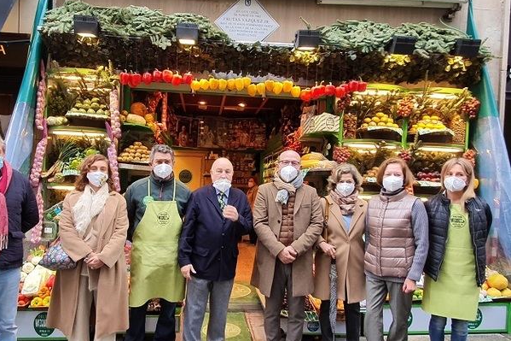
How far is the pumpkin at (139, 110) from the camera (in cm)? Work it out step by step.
Edges: (130, 110), (147, 110)
Real span ≈ 26.6 cm
Span in the image = 147 - 130 = 17 px
Focal length ≈ 370 px
Depth = focal length * real span / span in the image = 370 * 26.6 / 17 = 578.9 cm
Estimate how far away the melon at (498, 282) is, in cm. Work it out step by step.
Edges: (486, 282), (508, 282)
Real span ≈ 26.7 cm
Span in the image = 508 - 486 = 22 px
Depth = focal length * real span / span in the image = 370 * 26.7 / 22 = 449.0 cm
